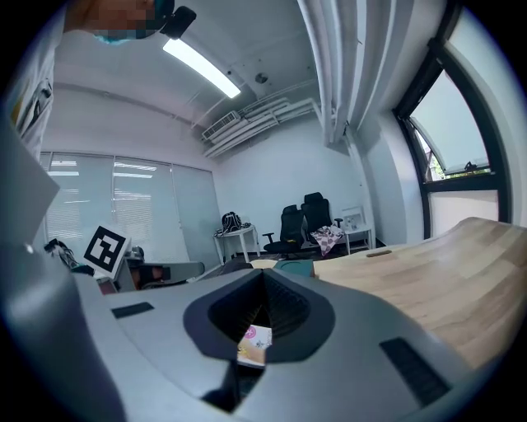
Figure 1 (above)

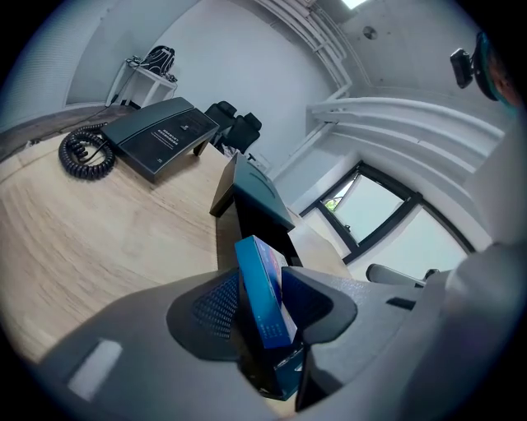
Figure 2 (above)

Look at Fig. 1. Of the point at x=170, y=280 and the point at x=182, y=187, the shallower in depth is the point at x=170, y=280.
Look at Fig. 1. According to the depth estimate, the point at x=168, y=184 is 2.07 m from the camera.
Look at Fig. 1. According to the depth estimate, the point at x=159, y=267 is 0.14 m from the camera.
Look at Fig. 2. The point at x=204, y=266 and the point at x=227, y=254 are 0.03 m apart.
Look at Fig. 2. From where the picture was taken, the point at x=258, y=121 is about 1.85 m away.
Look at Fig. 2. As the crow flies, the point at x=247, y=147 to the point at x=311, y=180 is 1.24 m.
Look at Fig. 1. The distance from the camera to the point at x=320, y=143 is 2.19 m.
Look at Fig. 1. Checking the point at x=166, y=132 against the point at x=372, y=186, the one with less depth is the point at x=372, y=186.
